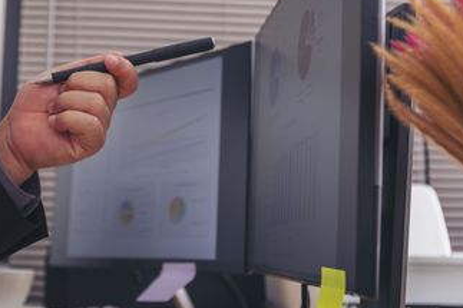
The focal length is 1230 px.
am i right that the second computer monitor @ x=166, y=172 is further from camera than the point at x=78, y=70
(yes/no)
Yes
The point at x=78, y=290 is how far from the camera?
About 192.7 cm from the camera.
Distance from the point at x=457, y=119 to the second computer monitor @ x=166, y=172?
About 87.4 cm apart.
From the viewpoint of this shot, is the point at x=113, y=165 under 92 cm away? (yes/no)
No
